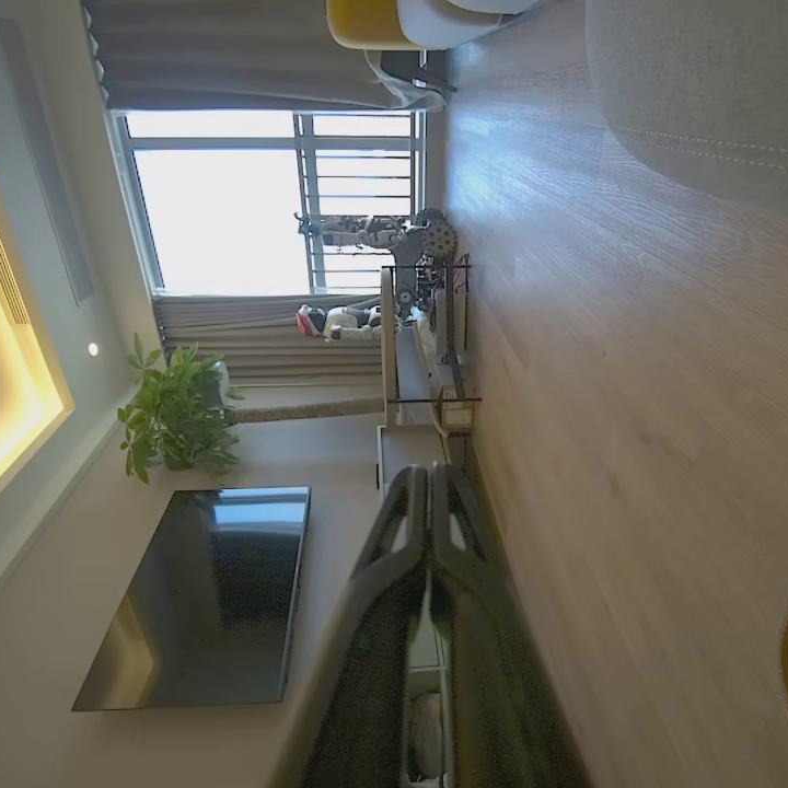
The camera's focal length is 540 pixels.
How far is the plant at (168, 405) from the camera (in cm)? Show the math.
Physical size ~ 67.1 cm
Endpoints: (118, 411), (221, 399)
Apparent size = sqrt((221 - 118)**2 + (411 - 399)**2) = 104 px
Depth = focal length * physical size / apparent size = 540 * 67.1 / 104 = 348.4 cm
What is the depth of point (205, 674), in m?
2.08
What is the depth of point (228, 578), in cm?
247.8
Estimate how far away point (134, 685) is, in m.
2.10
